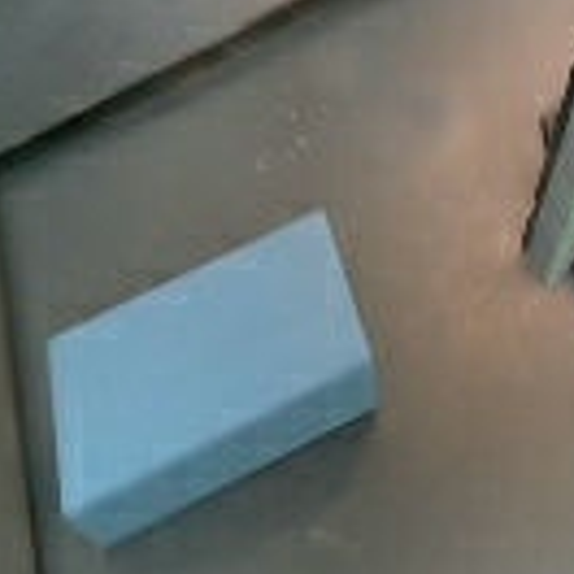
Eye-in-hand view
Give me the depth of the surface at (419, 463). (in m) Its depth is about 0.234 metres.
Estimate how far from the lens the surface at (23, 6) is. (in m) Close to 0.302 metres.
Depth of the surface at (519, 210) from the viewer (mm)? It's roughly 265 millimetres from the lens.
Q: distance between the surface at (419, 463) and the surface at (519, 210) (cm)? Around 8.8 centimetres.
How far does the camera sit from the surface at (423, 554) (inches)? Maybe 8.8 inches.
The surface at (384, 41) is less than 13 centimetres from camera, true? No.
